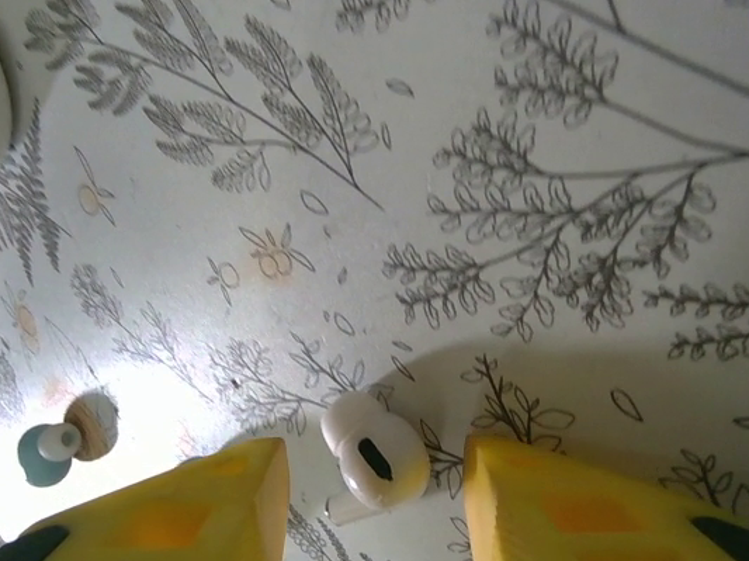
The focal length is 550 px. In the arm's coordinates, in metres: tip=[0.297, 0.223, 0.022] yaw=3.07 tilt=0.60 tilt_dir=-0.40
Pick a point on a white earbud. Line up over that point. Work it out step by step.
White earbud: at (374, 454)
Spot straight below the gripper: (385, 453)
Offset right in the picture ≈ -0.002 m
Offset up in the picture ≈ 0.000 m
Picture right, in the arm's axes = (cos(yaw), sin(yaw)) = (cos(3.07), sin(3.07)) = (-0.997, 0.072)
Picture up, in the arm's axes = (-sin(yaw), cos(yaw)) = (-0.072, -0.997)
Move = offset right × picture right + offset up × picture up = -0.002 × (-0.997, 0.072) + 0.000 × (-0.072, -0.997) = (0.002, 0.000) m
Target = tip + move = (0.297, 0.223) + (0.002, 0.000) = (0.299, 0.223) m
Distance to move = √(0.002² + 0.000²) = 0.002 m
Lined up before the move (within 0.02 m)? 0.002 < 0.02, so yes
